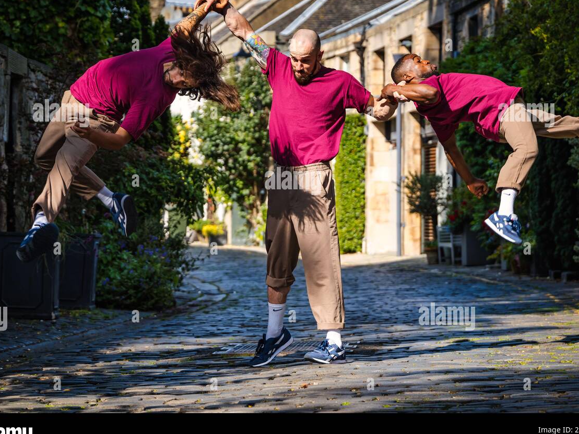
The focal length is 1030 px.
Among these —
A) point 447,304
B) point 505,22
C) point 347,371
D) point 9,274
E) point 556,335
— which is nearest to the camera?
point 347,371

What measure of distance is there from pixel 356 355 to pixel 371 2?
30.9 m

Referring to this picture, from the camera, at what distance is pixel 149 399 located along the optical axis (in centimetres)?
576

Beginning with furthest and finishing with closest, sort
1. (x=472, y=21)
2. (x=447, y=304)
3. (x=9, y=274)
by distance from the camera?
(x=472, y=21) → (x=447, y=304) → (x=9, y=274)

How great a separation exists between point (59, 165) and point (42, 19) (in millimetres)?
7018

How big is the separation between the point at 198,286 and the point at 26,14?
5.88 m

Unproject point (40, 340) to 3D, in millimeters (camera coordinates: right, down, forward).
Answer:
(-2173, 1077, 8980)

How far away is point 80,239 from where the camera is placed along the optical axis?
438 inches

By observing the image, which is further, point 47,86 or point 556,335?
point 47,86

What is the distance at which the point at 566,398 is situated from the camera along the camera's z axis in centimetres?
541

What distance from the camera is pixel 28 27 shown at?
40.7 feet

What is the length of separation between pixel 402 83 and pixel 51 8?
7322mm

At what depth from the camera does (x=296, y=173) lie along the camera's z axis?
6778 mm

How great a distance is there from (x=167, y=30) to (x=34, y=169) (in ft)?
26.9

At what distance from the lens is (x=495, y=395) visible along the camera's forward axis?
5581 millimetres

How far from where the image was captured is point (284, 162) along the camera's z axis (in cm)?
681

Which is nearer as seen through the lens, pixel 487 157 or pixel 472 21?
pixel 487 157

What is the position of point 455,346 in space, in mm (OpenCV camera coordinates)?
(1312, 1021, 8125)

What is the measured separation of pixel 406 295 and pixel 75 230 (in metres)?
4.80

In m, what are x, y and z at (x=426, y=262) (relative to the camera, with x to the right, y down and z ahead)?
(3.16, 1.05, 23.72)

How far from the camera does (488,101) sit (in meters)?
6.10

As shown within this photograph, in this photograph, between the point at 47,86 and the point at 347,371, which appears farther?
the point at 47,86
